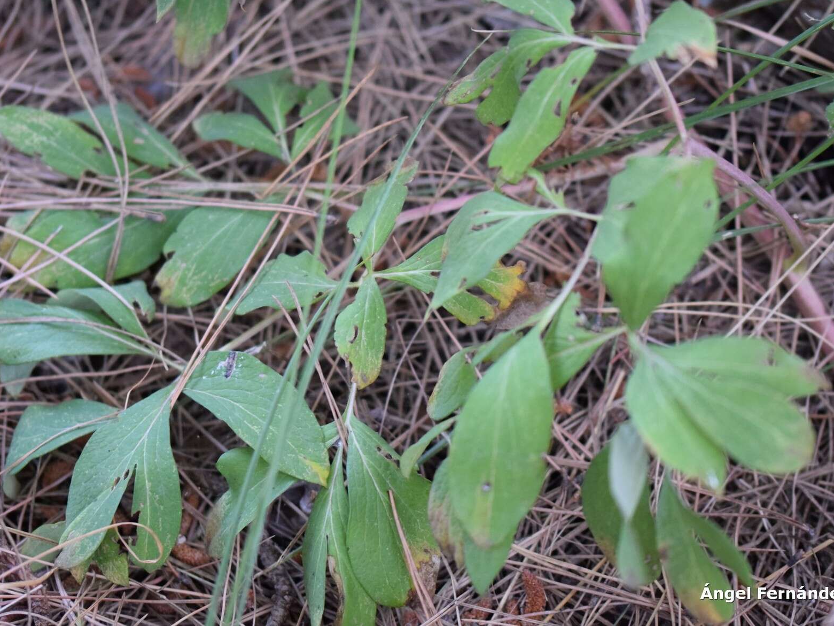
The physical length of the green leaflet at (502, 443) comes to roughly 78mm.
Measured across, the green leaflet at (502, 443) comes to 33mm.
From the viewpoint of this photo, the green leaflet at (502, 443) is 323mm away.
